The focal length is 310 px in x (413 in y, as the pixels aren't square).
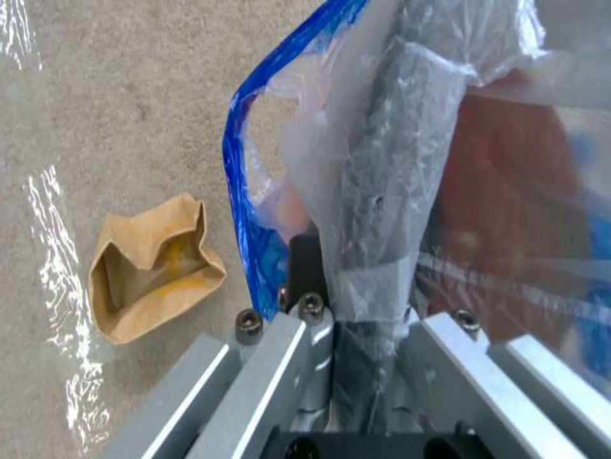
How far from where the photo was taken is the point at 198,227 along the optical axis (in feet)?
1.244

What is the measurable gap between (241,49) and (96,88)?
0.205 m

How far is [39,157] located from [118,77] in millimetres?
120

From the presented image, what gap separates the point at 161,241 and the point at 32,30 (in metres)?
0.257

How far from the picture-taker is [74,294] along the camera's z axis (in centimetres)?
37.2

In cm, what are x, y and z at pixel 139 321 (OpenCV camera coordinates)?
(-18.8, 8.1, 35.1)

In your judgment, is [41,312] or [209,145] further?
[209,145]

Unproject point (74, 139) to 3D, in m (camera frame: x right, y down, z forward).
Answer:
(-0.291, -0.081, 0.388)

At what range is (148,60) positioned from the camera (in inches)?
16.96

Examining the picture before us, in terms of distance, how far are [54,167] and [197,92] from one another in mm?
192

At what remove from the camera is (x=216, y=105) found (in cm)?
46.0

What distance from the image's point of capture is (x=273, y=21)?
0.510 meters

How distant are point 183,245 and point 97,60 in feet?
0.713

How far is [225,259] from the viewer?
0.442 metres

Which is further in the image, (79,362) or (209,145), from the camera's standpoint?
(209,145)

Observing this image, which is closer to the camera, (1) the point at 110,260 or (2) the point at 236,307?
(1) the point at 110,260

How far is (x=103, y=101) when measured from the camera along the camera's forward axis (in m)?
0.404

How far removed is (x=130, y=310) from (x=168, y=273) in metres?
0.053

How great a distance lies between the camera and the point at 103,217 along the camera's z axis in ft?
1.283

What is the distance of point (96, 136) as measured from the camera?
39.7 centimetres

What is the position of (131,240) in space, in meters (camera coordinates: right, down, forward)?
(-0.209, 0.012, 0.372)
